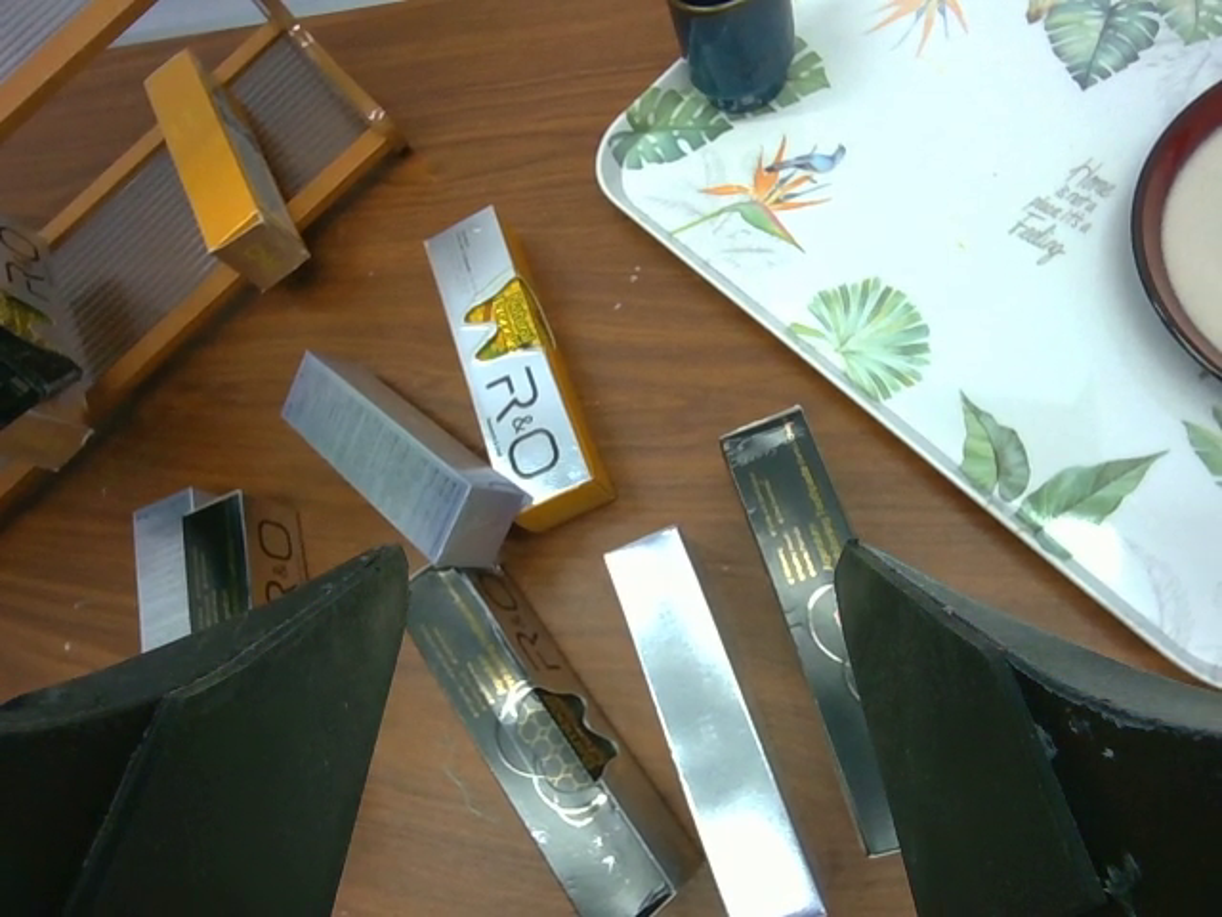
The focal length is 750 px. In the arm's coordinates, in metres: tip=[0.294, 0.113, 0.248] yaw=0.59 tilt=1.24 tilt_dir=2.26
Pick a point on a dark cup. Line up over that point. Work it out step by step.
Dark cup: at (736, 42)
Spot straight below the gripper: (759, 670)
Error right in the picture ≈ 0.016 m, after correcting for the viewing angle (in raw pixels, the point is left of the landing spot)
Error up in the picture ≈ 0.320 m
Picture right, in the arm's axes = (cos(yaw), sin(yaw)) = (cos(0.59), sin(0.59)) = (0.831, 0.556)
Picture up, in the arm's axes = (-sin(yaw), cos(yaw)) = (-0.556, 0.831)
Move = error right × picture right + error up × picture up = 0.016 × (0.831, 0.556) + 0.320 × (-0.556, 0.831) = (-0.165, 0.275) m
New position = tip + move = (0.294, 0.113) + (-0.165, 0.275) = (0.129, 0.388) m
Length of the move = √((-0.165)² + 0.275²) = 0.321 m
Lined up already (within 0.02 m)? 0.321 ≥ 0.02, so no
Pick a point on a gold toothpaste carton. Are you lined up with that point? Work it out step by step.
Gold toothpaste carton: at (527, 405)
Spot straight below the gripper: (759, 670)
Error right in the picture ≈ -0.106 m
Error up in the picture ≈ 0.133 m
Picture right, in the arm's axes = (cos(yaw), sin(yaw)) = (cos(0.59), sin(0.59)) = (0.831, 0.556)
Picture up, in the arm's axes = (-sin(yaw), cos(yaw)) = (-0.556, 0.831)
Move = error right × picture right + error up × picture up = -0.106 × (0.831, 0.556) + 0.133 × (-0.556, 0.831) = (-0.162, 0.052) m
New position = tip + move = (0.294, 0.113) + (-0.162, 0.052) = (0.132, 0.165) m
Length of the move = √((-0.162)² + 0.052²) = 0.170 m
Lined up (within 0.02 m)? 0.170 ≥ 0.02, so no
